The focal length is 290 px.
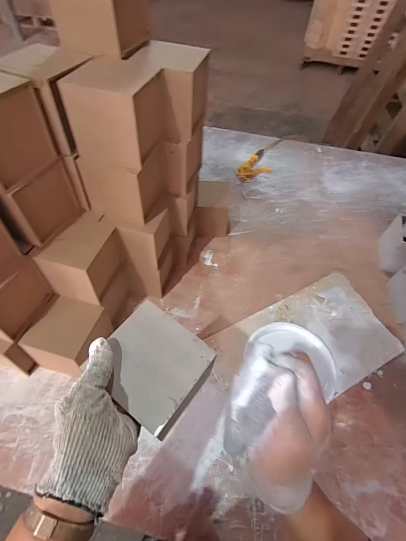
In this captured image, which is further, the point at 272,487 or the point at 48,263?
the point at 48,263

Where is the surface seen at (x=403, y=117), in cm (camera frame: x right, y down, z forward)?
(99.2, -75.8, 142.3)

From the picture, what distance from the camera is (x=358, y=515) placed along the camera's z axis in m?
0.474

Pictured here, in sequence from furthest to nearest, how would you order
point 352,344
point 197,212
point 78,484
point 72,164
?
1. point 197,212
2. point 352,344
3. point 72,164
4. point 78,484

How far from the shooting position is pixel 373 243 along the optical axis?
75.3cm

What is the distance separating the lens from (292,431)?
23.1 centimetres

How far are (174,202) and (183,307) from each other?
0.248m

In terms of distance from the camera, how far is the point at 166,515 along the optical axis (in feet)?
1.495

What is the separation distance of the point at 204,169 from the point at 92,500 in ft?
3.193

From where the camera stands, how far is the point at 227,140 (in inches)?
45.16

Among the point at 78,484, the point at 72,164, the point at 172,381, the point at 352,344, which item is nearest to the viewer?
the point at 78,484

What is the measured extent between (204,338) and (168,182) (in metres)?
0.341

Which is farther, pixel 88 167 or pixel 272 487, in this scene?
pixel 88 167

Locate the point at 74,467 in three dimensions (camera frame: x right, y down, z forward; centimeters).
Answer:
(-10.5, 16.2, 23.6)

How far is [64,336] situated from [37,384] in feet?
0.346

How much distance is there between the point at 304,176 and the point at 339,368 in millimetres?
682

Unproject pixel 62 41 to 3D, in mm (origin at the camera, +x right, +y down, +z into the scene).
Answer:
(-226, -369, 462)

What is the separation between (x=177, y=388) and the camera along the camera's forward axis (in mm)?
311

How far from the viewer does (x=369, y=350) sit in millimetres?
631

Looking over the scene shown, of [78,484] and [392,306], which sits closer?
[78,484]

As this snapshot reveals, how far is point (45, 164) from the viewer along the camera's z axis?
45.3 centimetres

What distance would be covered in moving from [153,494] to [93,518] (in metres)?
0.289

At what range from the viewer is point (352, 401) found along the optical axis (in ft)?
1.856
